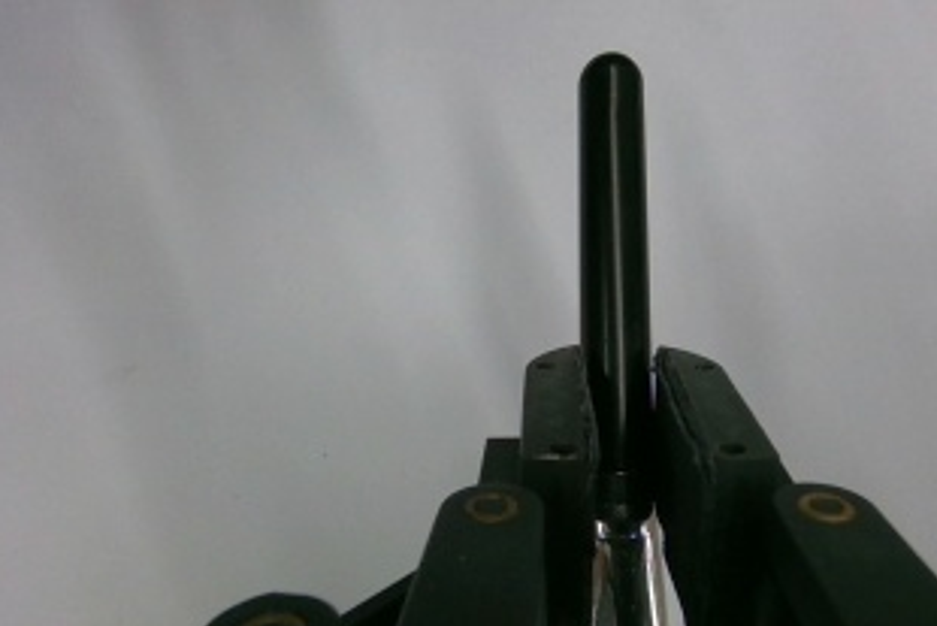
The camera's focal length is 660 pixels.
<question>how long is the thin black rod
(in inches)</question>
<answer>A ruler laid along the thin black rod would read about 2.6 in.</answer>
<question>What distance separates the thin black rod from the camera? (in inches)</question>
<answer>The thin black rod is at a depth of 3.6 in.</answer>
